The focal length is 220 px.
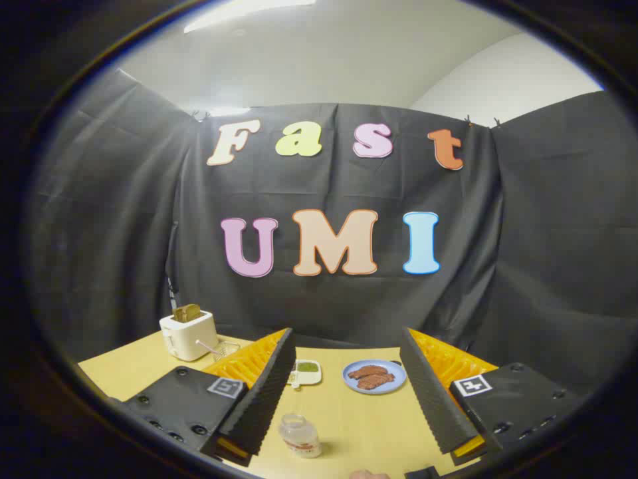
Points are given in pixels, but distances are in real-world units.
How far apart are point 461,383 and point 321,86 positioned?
4.744ft

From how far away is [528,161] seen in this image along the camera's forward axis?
540 millimetres

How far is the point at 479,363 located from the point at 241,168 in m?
1.16

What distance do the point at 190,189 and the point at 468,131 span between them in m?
1.55

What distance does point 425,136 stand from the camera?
85.2cm

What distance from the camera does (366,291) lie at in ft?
2.82

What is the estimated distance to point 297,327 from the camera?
3.008ft

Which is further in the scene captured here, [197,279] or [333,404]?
[197,279]

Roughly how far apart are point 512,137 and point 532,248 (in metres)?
0.62

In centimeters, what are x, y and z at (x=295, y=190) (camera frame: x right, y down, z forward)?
(-11.0, -24.8, 95.0)

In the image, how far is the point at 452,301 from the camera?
767mm

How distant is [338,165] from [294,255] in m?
0.49

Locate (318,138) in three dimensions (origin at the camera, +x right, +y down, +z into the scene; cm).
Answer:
(-2.3, -55.6, 94.6)

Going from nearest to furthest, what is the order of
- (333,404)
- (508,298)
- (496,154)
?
(333,404)
(508,298)
(496,154)

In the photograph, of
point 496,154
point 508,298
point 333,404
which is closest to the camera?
point 333,404

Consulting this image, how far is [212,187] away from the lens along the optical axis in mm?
1038

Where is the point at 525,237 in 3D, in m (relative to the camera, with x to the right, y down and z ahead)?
(0.815, -0.023, 0.582)

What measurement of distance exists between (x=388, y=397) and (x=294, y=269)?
26.60 inches

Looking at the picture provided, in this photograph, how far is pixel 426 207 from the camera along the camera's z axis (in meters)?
0.84

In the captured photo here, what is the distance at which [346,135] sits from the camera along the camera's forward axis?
0.93 meters

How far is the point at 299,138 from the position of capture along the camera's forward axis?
96.9 centimetres

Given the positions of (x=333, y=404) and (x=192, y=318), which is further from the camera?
(x=192, y=318)

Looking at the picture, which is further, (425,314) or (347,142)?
(347,142)
